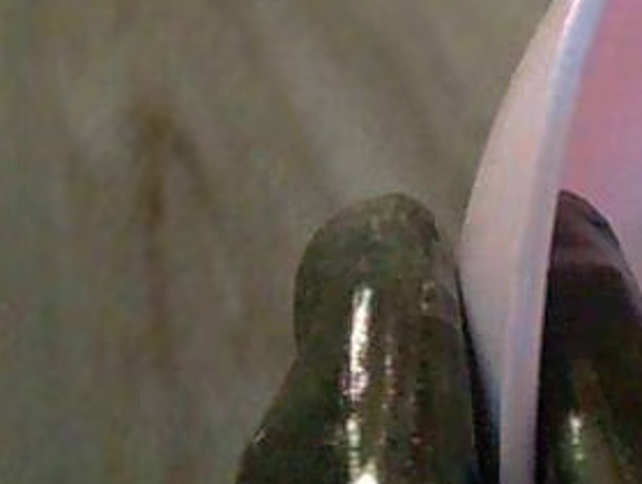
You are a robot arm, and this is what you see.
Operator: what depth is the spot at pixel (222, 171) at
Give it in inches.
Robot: Looks like 8.1 inches.
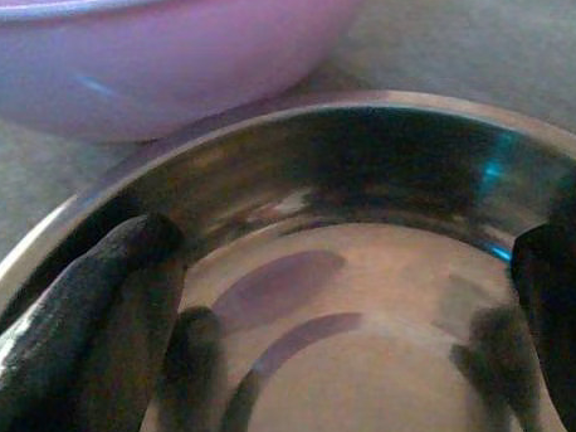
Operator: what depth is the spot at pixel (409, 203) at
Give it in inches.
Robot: Looks like 4.7 inches.
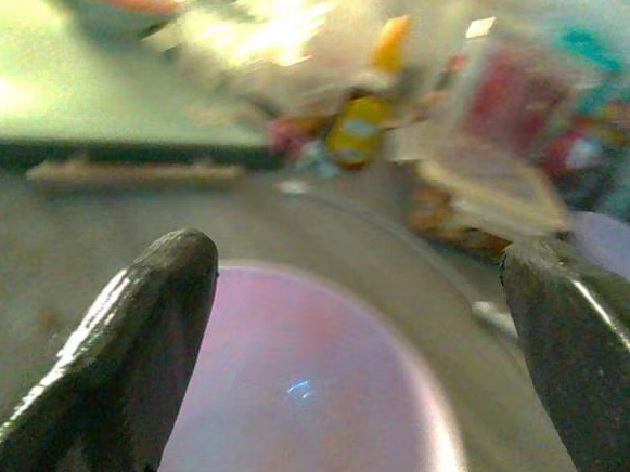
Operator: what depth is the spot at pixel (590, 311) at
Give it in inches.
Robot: Looks like 2.7 inches.
